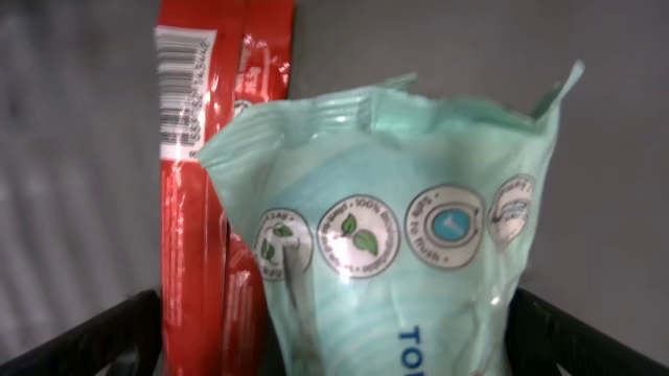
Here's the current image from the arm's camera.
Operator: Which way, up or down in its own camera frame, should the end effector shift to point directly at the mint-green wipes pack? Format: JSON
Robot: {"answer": "up"}
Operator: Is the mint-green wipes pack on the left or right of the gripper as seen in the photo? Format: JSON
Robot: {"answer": "right"}
